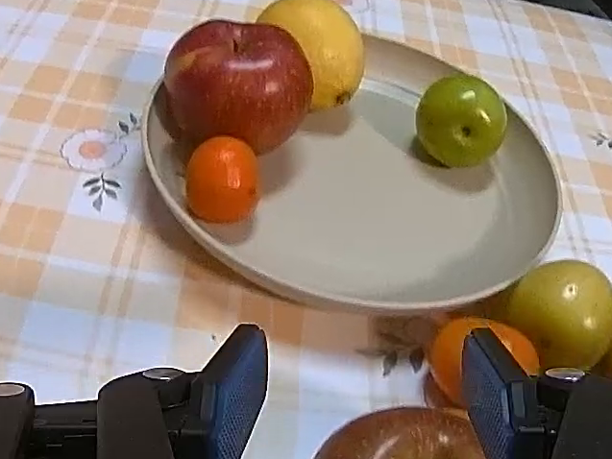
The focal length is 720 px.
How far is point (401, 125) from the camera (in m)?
0.38
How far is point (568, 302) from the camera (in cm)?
26.2
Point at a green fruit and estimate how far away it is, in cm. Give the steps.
Position in the image: (463, 118)
Opposite edges: (428, 88), (492, 153)
Span in the image = √((492 - 428)² + (153 - 88)²) = 91 px
Physical span ≈ 4.4 cm
Distance = focal length · physical span / span in the image = 720 · 4.4 / 91 = 34.8 cm
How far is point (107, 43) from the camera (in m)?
0.39
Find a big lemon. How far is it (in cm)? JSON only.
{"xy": [319, 23], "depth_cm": 34.5}
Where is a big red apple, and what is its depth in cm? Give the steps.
Position in the image: (239, 80)
Opposite edges: (163, 75), (311, 96)
Span in the image = √((311 - 163)² + (96 - 75)²) = 149 px
Physical span ≈ 6.5 cm
Distance = focal length · physical span / span in the image = 720 · 6.5 / 149 = 31.4 cm
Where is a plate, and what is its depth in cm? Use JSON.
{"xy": [356, 222], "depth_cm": 32.1}
